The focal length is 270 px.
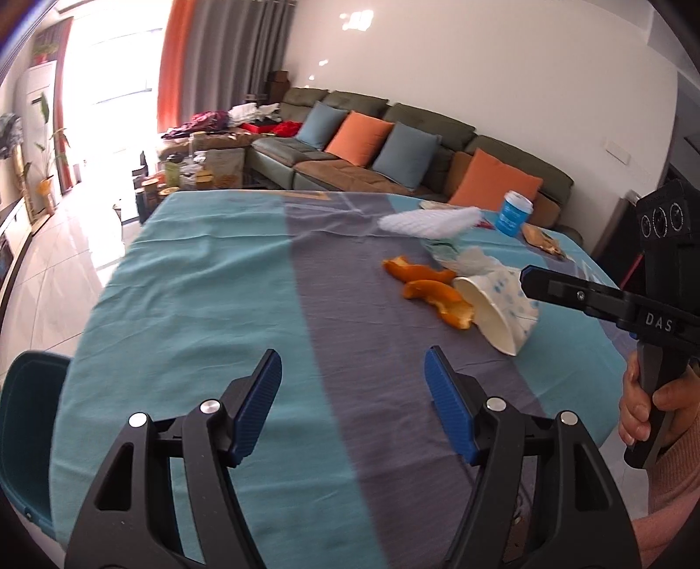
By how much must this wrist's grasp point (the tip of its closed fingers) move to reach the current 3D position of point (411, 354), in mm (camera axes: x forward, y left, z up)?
(65, -43, -20)

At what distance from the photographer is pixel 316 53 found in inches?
88.87

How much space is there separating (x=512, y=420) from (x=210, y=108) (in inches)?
150.98

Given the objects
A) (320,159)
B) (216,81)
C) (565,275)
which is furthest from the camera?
(216,81)

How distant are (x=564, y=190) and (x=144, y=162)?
2327mm

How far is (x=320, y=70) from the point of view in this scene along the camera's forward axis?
91.60 inches

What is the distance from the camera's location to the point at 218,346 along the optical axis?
0.162 m

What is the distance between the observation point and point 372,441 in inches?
5.41

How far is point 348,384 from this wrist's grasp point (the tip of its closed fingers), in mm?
47

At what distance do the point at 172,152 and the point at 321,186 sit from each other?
126.2 centimetres

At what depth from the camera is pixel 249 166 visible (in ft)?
6.722

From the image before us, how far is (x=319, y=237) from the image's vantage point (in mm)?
291

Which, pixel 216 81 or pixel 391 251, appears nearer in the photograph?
pixel 391 251

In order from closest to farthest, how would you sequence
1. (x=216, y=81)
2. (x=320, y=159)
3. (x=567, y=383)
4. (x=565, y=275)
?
(x=565, y=275), (x=567, y=383), (x=320, y=159), (x=216, y=81)

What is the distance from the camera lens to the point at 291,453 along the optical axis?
122 mm

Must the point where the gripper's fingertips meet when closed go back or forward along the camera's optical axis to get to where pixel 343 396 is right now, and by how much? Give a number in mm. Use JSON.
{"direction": "forward", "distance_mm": 27}

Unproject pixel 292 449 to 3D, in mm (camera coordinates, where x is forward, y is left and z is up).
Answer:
(124, 34, -91)

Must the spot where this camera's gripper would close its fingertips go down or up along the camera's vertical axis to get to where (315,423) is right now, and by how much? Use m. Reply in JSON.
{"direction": "down", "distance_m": 0.047}

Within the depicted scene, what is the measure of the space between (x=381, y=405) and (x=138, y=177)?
1331mm

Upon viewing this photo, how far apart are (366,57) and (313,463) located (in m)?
2.814

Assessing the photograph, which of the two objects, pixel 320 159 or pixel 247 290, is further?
pixel 320 159

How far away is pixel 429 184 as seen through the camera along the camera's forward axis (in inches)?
60.58

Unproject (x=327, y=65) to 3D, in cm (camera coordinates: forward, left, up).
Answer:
(222.8, 28.7, 236.3)

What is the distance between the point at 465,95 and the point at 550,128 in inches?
25.28

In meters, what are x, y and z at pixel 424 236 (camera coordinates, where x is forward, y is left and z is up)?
(0.263, -0.070, 0.046)

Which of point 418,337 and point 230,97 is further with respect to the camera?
point 230,97

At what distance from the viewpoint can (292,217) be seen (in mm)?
315
